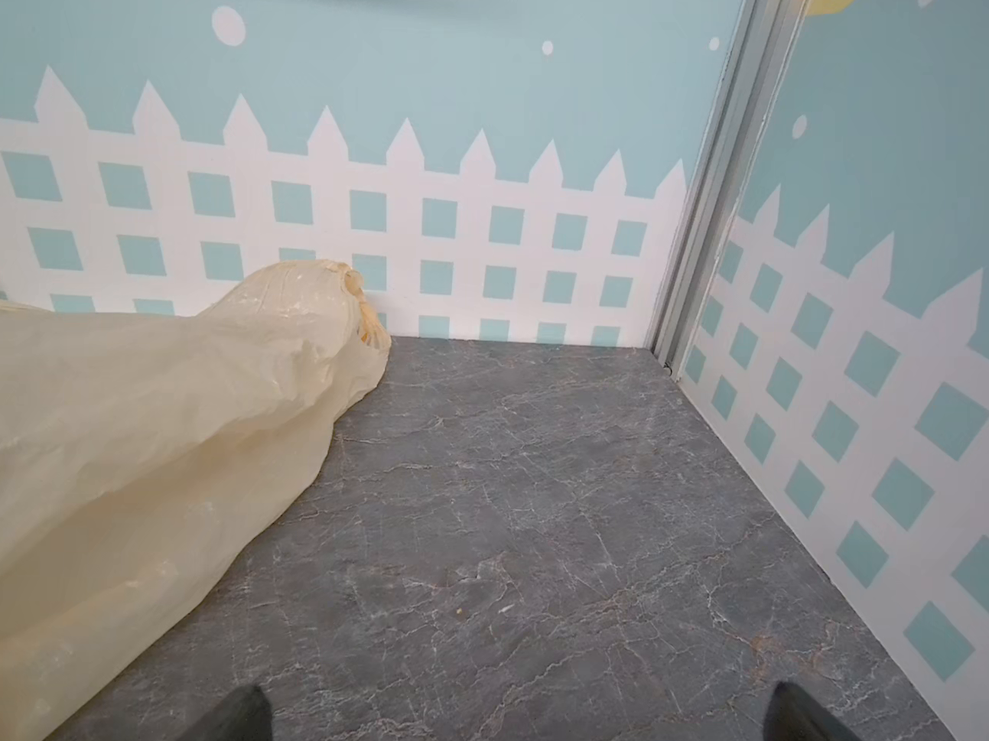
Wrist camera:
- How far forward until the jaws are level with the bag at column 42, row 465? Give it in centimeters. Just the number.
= 6.1
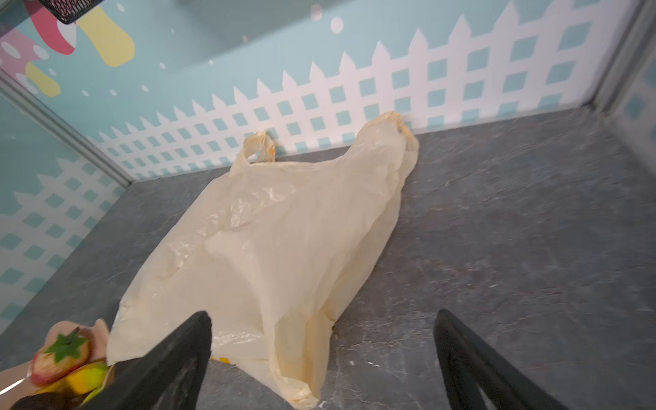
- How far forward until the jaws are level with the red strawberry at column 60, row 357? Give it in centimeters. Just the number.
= 12.0
